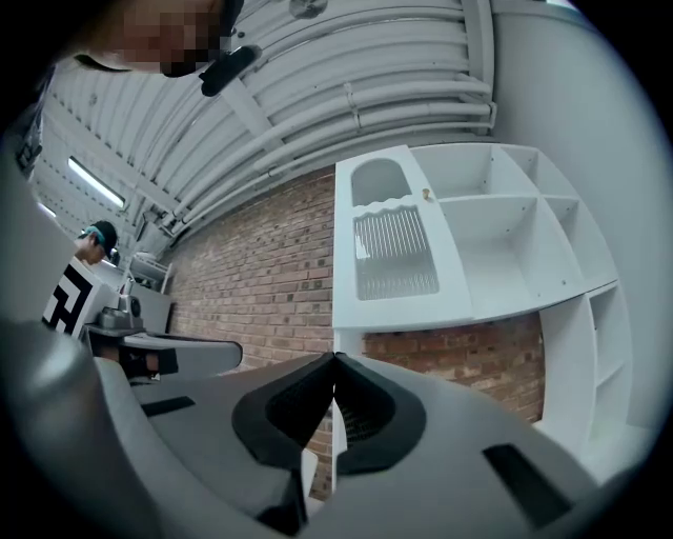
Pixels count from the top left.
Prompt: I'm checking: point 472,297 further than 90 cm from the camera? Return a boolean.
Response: False

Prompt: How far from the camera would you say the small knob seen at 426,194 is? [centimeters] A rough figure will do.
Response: 38

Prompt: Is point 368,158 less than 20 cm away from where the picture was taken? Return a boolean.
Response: False

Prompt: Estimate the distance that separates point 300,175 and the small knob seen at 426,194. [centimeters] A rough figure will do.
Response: 128

